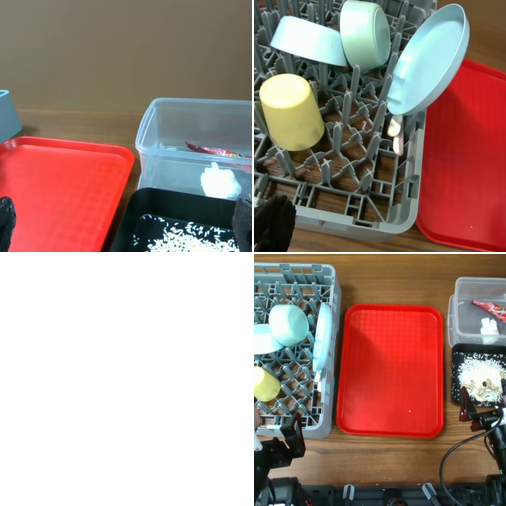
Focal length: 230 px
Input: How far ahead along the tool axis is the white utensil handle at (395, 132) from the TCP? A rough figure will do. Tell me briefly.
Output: 10 in or so.
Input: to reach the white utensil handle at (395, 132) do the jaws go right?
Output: no
